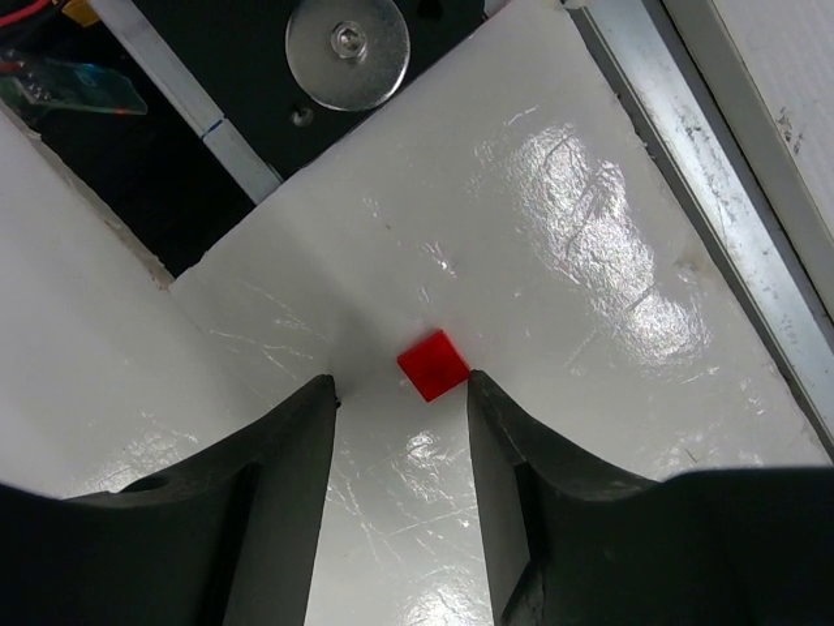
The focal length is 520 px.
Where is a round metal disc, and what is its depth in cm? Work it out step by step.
Location: (348, 46)
Edges: (287, 55), (409, 55)
Size in the image = 409 - 287 = 122 px
Real size ≈ 3.0 cm
Distance from the camera = focal length * real size / size in the image = 520 * 3.0 / 122 = 12.8 cm
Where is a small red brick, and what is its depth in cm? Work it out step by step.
Location: (433, 364)
Edges: (412, 382), (456, 352)
Size in the image = sqrt((456 - 412)^2 + (382 - 352)^2) = 53 px
Real size ≈ 1.6 cm
Distance from the camera = focal length * real size / size in the image = 520 * 1.6 / 53 = 15.7 cm
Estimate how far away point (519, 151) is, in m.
0.140
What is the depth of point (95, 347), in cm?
14.6
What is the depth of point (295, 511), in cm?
10.2
